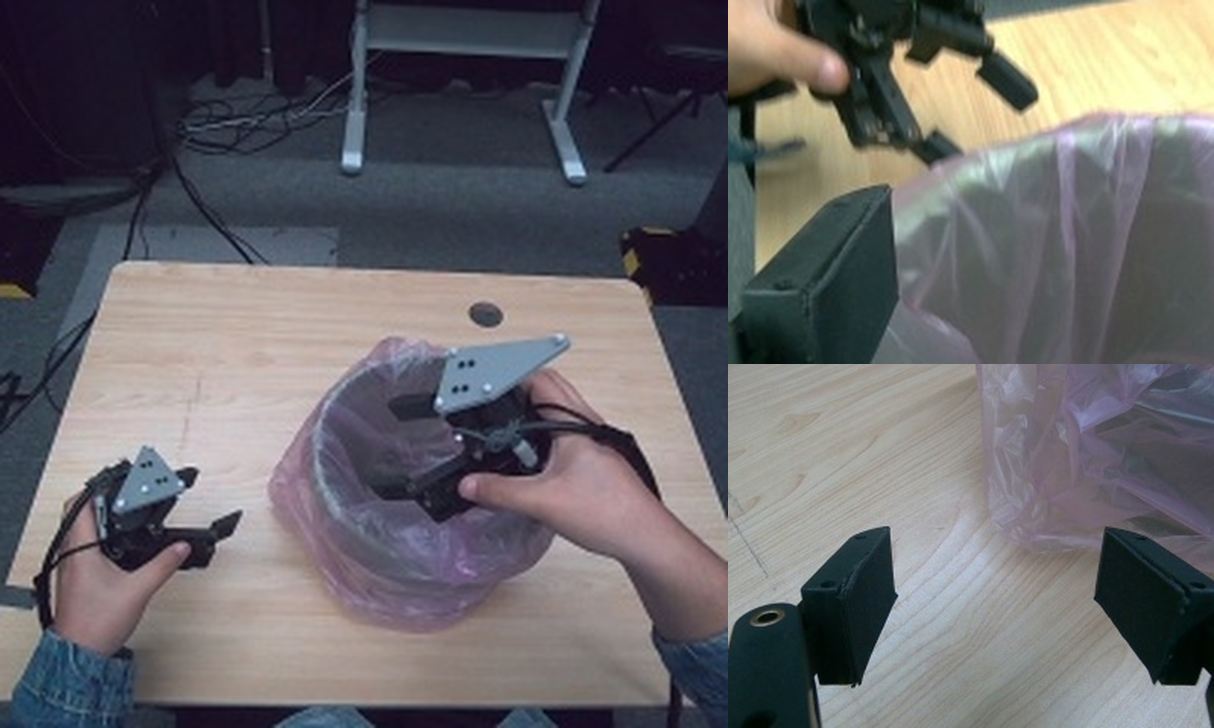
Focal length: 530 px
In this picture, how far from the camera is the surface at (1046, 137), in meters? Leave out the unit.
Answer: 0.165
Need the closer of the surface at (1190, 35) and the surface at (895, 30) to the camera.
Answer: surface at (895, 30)
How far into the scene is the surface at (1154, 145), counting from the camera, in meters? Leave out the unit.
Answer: 0.163
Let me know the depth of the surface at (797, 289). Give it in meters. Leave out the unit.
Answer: 0.068
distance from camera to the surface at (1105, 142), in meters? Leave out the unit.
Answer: 0.164
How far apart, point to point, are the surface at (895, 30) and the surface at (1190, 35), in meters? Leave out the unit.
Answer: 0.322
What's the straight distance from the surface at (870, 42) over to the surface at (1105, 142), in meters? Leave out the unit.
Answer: 0.154
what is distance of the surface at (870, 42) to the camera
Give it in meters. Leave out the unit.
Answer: 0.272
